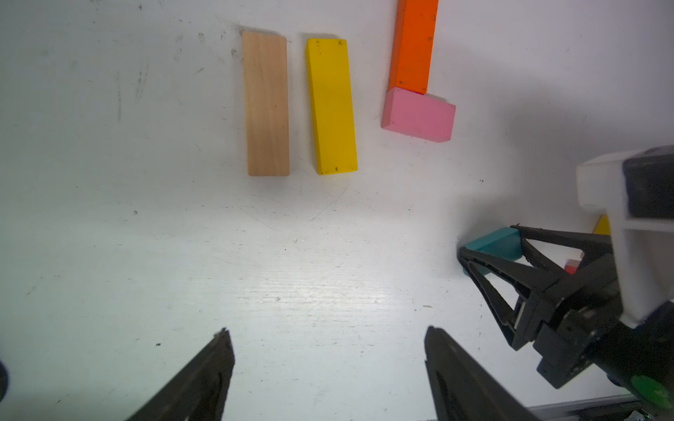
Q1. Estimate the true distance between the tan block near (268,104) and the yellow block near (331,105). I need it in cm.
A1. ~4.5 cm

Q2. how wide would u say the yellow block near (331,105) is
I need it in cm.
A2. Looks like 3.0 cm.

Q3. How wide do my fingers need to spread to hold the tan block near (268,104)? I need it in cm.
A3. 3.0 cm wide.

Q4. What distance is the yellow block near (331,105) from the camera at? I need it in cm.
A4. I'd say 17.3 cm.

